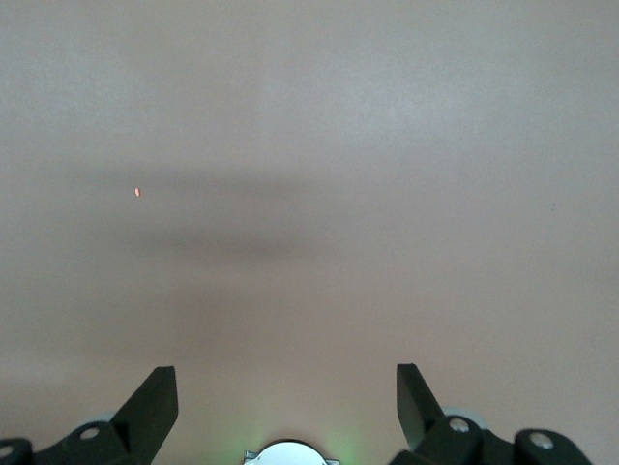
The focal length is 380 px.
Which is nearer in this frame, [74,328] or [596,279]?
[596,279]

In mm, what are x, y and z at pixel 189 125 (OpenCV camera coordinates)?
(-190, -168, 576)

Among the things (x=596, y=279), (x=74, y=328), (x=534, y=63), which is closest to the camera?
(x=534, y=63)

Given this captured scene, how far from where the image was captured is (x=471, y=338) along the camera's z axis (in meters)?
0.647

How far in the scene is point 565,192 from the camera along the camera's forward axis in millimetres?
578

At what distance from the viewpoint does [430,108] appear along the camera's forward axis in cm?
55.6

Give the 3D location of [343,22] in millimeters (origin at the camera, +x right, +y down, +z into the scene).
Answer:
(45, -301, 531)

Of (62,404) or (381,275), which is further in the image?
(62,404)

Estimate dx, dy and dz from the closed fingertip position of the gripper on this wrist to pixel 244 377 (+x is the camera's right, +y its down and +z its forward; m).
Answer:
(-0.113, 0.202, 0.520)

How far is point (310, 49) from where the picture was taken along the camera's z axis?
54.2 centimetres

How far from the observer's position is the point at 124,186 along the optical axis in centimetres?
60.4

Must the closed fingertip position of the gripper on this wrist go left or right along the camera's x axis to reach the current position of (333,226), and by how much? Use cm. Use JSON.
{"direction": "right", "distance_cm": 4.5}

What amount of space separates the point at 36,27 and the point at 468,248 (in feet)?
2.432

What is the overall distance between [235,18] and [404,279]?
0.476 metres

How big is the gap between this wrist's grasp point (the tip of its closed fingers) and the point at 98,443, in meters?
0.080

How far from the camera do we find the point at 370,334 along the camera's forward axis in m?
0.652

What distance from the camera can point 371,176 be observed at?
1.920 ft

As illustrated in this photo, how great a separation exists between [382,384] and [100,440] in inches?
25.28

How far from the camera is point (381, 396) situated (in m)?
0.683

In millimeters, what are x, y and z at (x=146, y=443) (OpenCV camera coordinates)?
(-55, 69, 122)

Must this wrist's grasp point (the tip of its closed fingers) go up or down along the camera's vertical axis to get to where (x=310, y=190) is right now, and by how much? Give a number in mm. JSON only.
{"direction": "up", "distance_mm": 129}

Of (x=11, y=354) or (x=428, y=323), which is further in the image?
(x=11, y=354)

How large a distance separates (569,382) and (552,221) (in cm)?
30.2

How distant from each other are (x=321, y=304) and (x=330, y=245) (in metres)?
0.106

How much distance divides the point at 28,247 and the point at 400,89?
2.191 ft

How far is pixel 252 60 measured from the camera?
1.802ft

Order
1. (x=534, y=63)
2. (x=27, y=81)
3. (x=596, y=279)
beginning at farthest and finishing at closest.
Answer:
1. (x=596, y=279)
2. (x=27, y=81)
3. (x=534, y=63)
